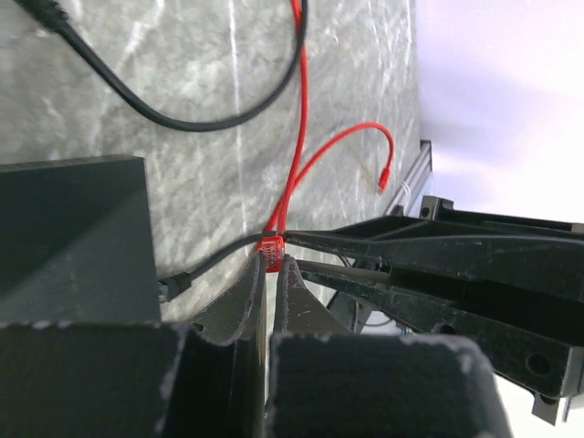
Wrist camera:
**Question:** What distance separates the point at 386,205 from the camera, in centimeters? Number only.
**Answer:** 57.7

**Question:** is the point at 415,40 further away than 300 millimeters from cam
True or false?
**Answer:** True

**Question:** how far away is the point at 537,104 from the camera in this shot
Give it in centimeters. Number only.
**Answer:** 57.4

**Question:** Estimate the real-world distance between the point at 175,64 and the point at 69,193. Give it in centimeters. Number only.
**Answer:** 10.7

